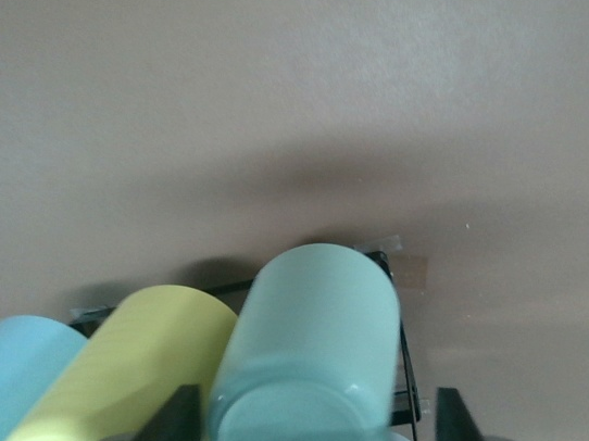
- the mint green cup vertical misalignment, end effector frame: up by 0.026 metres
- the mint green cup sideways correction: left by 0.002 metres
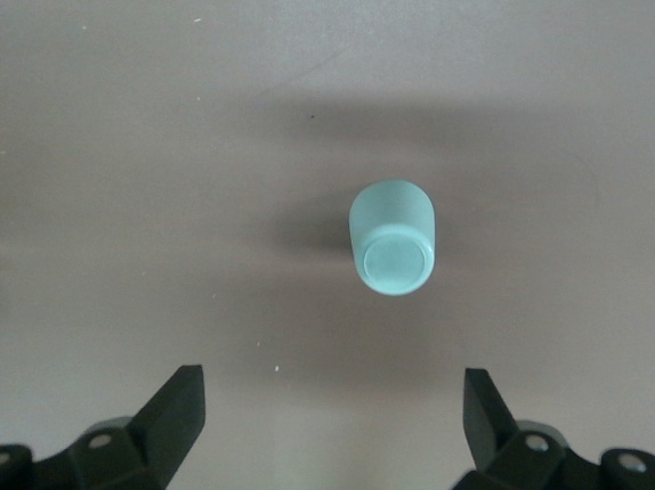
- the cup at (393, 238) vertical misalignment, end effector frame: up by 0.030 metres
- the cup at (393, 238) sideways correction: right by 0.029 metres
